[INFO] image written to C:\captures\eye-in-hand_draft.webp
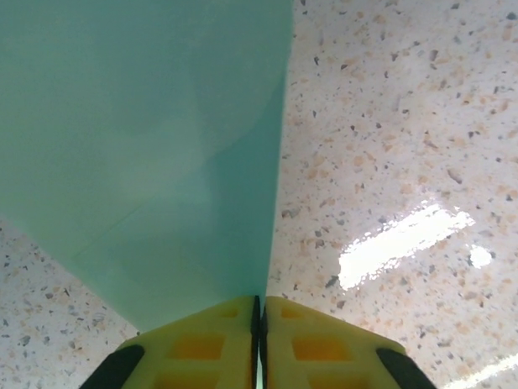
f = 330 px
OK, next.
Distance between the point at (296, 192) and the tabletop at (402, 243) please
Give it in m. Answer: 0.041 m
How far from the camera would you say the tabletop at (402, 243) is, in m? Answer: 0.113 m
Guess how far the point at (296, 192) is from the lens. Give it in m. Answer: 0.112 m
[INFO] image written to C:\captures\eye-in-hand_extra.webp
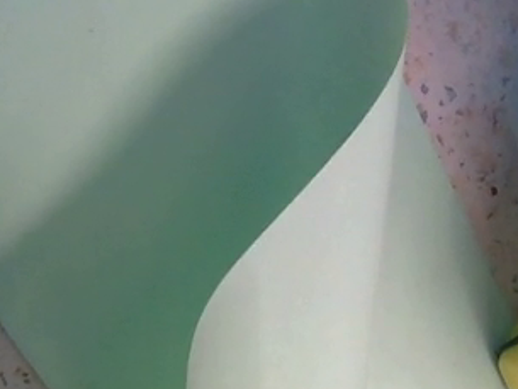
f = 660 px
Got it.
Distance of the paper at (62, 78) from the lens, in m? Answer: 0.107 m
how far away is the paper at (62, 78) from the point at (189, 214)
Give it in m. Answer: 0.032 m
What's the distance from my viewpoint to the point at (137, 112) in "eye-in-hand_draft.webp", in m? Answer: 0.109 m
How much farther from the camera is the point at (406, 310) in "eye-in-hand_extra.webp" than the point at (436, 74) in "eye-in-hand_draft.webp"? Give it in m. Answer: 0.040 m
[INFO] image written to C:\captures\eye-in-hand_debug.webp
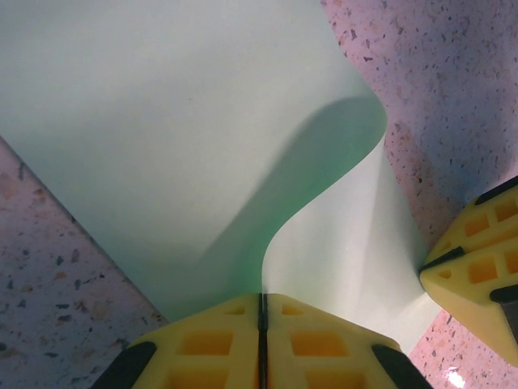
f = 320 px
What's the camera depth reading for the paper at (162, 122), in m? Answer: 0.082 m
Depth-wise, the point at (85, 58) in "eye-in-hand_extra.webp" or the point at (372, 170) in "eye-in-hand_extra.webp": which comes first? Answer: the point at (85, 58) in "eye-in-hand_extra.webp"
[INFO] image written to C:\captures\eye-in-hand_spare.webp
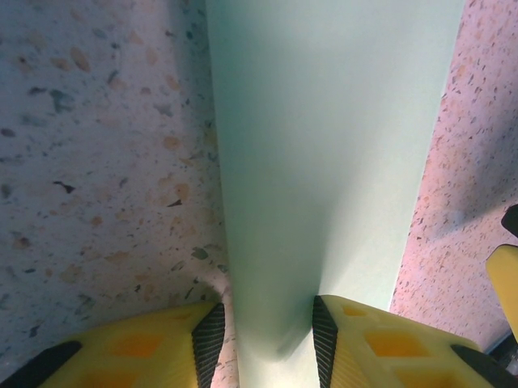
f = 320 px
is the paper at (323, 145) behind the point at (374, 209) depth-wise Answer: no
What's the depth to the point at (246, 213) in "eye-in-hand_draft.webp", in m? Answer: 0.114 m
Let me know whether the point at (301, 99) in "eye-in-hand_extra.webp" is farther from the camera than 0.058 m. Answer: yes
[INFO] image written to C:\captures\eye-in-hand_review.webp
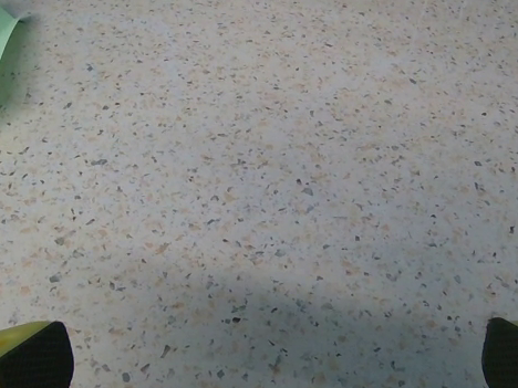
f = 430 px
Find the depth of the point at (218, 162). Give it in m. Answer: 0.213 m
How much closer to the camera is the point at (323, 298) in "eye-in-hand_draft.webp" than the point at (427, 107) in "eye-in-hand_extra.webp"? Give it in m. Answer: 0.033 m
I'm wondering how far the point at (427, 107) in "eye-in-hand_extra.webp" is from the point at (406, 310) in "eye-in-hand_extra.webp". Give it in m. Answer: 0.044 m
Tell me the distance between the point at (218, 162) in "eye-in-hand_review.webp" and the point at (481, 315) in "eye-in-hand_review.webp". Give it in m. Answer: 0.133 m
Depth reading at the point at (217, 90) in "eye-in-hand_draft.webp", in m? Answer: 0.107 m
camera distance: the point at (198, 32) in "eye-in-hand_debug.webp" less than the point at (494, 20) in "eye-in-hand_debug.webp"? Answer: yes
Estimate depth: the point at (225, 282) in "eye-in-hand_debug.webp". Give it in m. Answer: 0.094 m
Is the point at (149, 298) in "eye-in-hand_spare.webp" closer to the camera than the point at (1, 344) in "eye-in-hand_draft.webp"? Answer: yes
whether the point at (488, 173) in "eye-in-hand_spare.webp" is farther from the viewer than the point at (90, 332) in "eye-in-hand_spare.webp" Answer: yes
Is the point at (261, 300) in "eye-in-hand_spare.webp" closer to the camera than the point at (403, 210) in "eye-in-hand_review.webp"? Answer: yes
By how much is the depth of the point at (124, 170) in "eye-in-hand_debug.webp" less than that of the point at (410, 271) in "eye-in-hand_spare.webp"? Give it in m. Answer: 0.074 m
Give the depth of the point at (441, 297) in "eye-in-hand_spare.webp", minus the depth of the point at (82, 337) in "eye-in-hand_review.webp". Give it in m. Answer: 0.034 m
